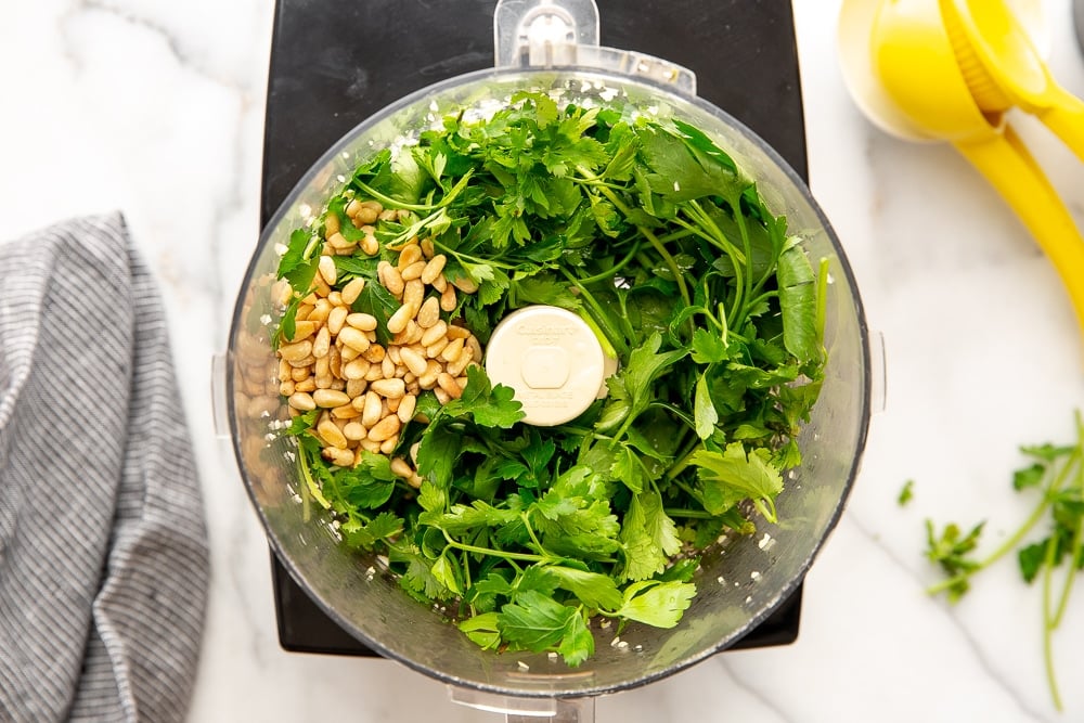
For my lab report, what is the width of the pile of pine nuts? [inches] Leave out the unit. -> 2.2
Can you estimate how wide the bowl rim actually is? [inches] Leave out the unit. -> 7.3
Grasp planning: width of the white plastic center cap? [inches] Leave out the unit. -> 1.4
